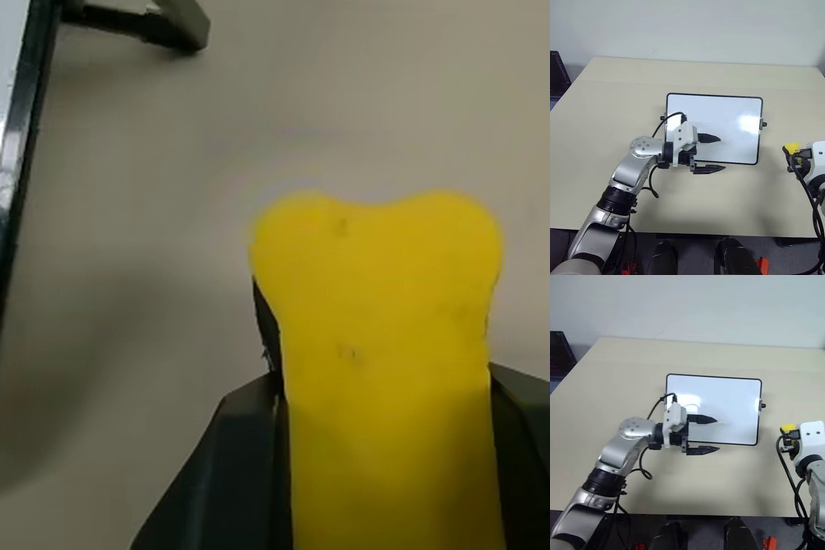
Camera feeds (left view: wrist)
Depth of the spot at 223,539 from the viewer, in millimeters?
63
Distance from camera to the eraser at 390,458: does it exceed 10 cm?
Nope.
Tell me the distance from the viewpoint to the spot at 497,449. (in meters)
0.081
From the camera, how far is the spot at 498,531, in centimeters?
7.7
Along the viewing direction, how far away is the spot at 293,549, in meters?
0.076
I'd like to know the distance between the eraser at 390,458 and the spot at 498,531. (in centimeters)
1.4
